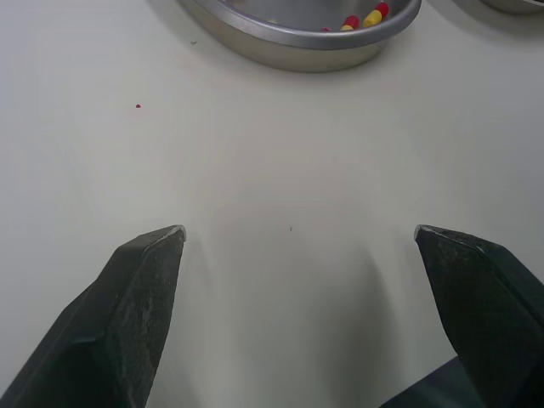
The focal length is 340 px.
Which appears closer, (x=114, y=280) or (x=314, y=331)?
(x=114, y=280)

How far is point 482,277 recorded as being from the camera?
7.1 cm

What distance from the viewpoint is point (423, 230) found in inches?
3.94

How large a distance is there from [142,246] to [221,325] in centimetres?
4.3

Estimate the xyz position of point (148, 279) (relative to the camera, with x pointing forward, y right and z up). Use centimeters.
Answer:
(7.2, -2.7, -1.6)

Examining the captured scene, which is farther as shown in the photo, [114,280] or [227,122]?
[227,122]

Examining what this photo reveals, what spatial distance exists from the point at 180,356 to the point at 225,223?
4.5 centimetres

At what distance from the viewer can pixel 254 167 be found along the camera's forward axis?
13.2cm

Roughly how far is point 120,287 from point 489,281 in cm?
7.4

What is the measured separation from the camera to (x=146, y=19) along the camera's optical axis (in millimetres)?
158

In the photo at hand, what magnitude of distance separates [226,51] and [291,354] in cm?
13.2

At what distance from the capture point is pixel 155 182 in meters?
0.123

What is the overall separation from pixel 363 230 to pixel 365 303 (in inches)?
1.05

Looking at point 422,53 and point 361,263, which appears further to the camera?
point 422,53

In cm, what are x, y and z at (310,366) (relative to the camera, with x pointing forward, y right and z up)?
(10.4, 1.1, -5.0)

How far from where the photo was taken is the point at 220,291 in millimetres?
110

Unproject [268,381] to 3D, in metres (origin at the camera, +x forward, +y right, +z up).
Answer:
(0.101, -0.002, -0.053)

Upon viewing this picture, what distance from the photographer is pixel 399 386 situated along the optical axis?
107 mm

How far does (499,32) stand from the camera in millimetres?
187

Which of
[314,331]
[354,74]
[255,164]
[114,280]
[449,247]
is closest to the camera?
[114,280]

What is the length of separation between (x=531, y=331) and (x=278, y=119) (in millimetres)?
112

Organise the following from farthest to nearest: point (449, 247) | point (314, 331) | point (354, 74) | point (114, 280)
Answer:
point (354, 74)
point (314, 331)
point (449, 247)
point (114, 280)

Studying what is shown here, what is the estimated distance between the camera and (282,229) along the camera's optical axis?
122 millimetres
